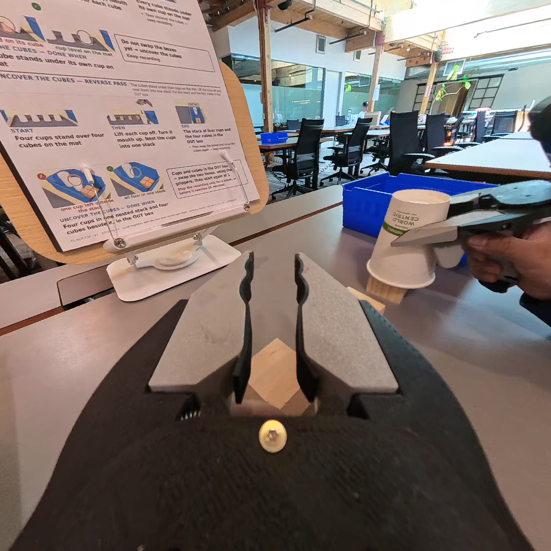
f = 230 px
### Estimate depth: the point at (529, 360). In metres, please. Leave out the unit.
0.26

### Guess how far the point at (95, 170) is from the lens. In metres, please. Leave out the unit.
0.27

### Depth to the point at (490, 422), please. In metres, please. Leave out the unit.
0.21

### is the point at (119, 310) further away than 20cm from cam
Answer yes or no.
yes

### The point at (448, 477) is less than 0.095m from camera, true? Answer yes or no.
yes

